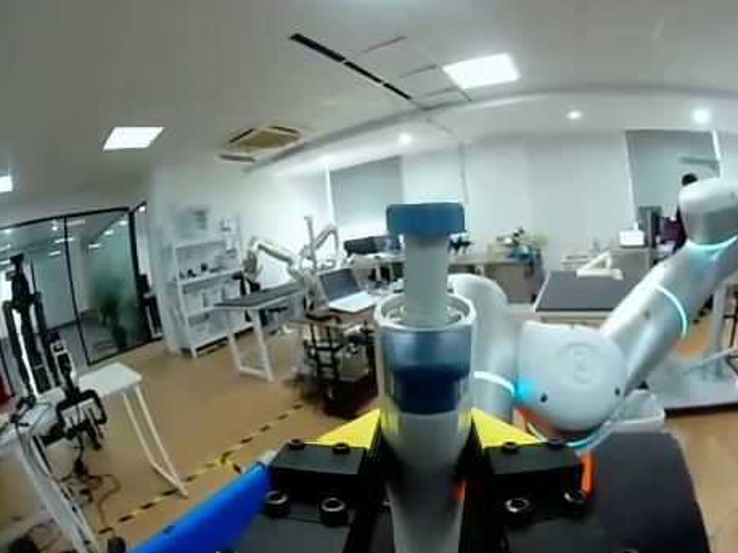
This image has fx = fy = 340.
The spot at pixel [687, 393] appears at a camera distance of 1.32 m.
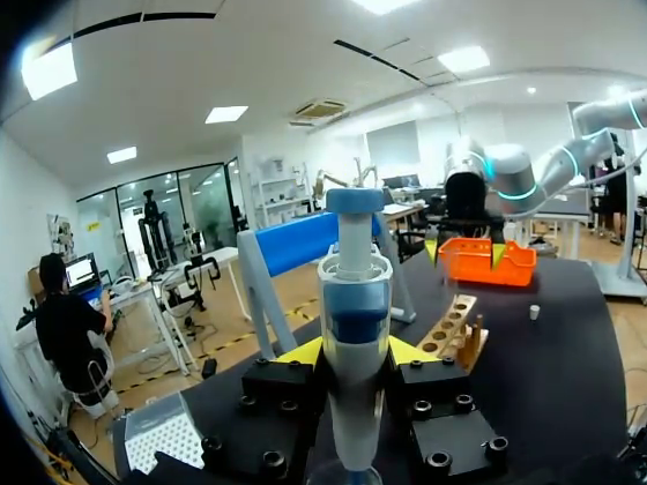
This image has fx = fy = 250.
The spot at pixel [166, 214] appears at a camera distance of 2.66 m.
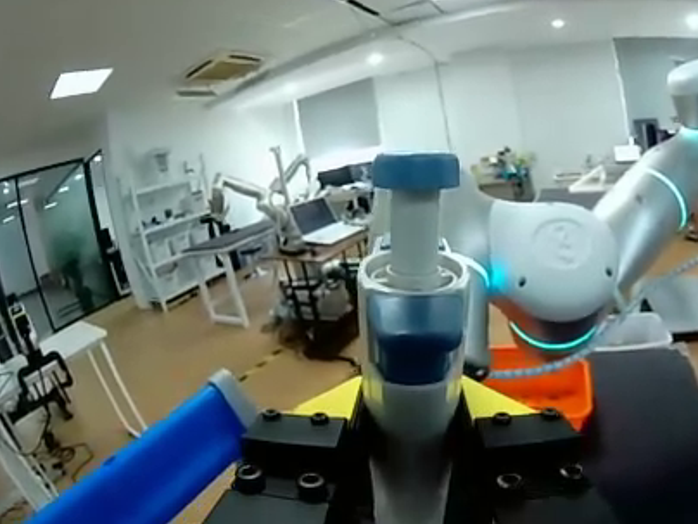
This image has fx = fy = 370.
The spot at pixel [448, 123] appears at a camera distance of 4.92 m.
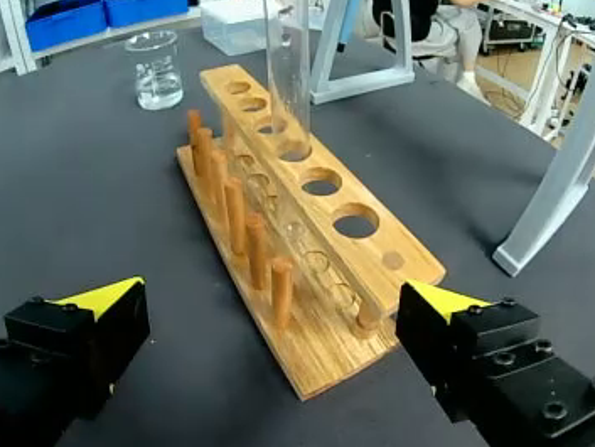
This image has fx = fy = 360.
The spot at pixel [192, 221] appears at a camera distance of 0.27 m.
